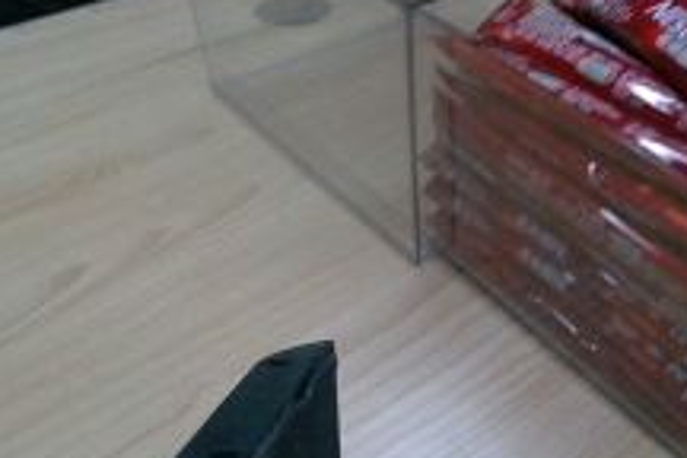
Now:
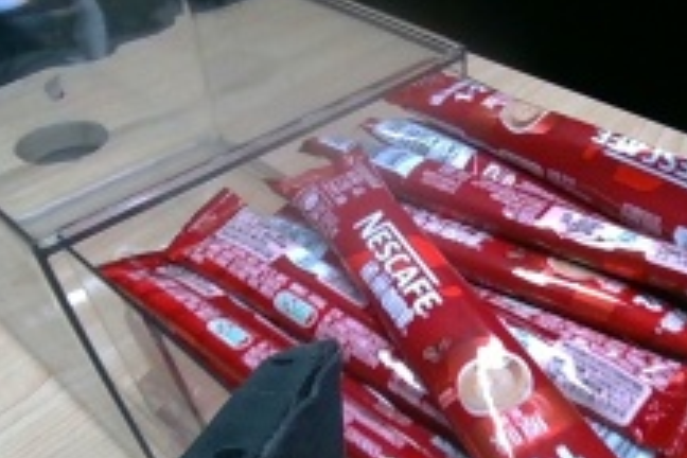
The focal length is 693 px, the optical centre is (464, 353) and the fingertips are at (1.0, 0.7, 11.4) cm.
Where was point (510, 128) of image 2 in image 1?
out of view
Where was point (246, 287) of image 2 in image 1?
[551, 56]
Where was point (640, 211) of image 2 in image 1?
out of view
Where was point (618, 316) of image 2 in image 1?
out of view
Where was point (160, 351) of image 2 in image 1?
[471, 110]
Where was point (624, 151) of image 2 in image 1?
out of view
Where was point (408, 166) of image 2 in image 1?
out of view
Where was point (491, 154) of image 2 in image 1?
out of view
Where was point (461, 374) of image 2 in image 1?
out of view
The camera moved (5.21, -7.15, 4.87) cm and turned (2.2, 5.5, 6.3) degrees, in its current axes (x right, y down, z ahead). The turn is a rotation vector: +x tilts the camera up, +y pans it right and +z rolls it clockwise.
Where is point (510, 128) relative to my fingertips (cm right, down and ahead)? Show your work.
Match in image 1: out of view, so can't triangulate
Estimated depth ~ 20.8 cm
Right of the camera = (x - centre x) * depth / focal length = (510 - 464) * 20.8 / 693 = 1.4 cm
Down from the camera = (y - centre y) * depth / focal length = (128 - 353) * 20.8 / 693 = -6.8 cm
Offset = (right, down, depth) - fingertips = (1.4, -6.8, 20.8) - (1.0, 0.7, 11.4) = (0.4, -7.5, 9.4) cm
Between the fingers? no
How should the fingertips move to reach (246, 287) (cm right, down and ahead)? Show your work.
Match in image 1: (551, 56)
Lens distortion: small
With the camera's turn undone = (551, 56) rotated by (-2.2, -5.5, -6.3) degrees = (452, 84)
Shift in x = 452 - 246 = 206 px
Pixels from centre = 452 - 464 = -12 px
Depth = (focal length * move right - pixels from centre * move ahead) / shift = (693 * 5.21 - (-12) * 4.87) / 206 = (3610.53 - (-58.44)) / 206 = 3668.97 / 206 = 17.8 cm
Right of the camera = (x - centre x) * depth / focal length = (246 - 464) * 17.8 / 693 = -5.6 cm
Down from the camera = (y - centre y) * depth / focal length = (287 - 353) * 17.8 / 693 = -1.7 cm
Offset = (right, down, depth) - fingertips = (-5.6, -1.7, 17.8) - (1.0, 0.7, 11.4) = (-6.6, -2.4, 6.4) cm
Between the fingers? no
